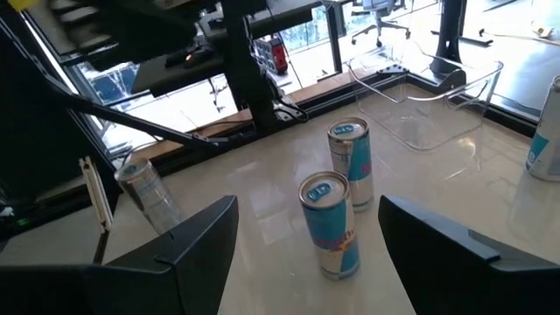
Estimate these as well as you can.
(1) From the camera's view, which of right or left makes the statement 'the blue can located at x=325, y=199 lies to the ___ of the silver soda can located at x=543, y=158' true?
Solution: Left
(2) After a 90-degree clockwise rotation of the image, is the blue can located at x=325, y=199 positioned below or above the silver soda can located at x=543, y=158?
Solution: Above
